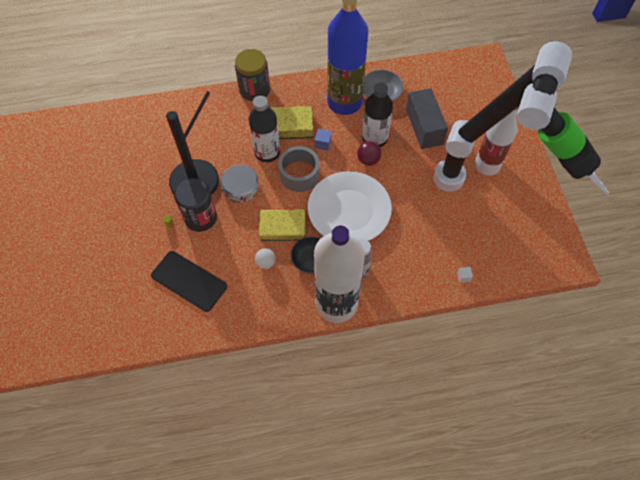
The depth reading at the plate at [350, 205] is 1.38 m.
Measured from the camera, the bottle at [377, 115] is 1.35 m away.
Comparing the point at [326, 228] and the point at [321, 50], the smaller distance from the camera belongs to the point at [326, 228].
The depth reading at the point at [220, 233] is 1.36 m.
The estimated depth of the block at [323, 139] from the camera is 1.43 m.
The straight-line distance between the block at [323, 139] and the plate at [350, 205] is 0.17 m.
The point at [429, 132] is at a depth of 1.40 m.
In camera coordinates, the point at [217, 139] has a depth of 1.47 m.
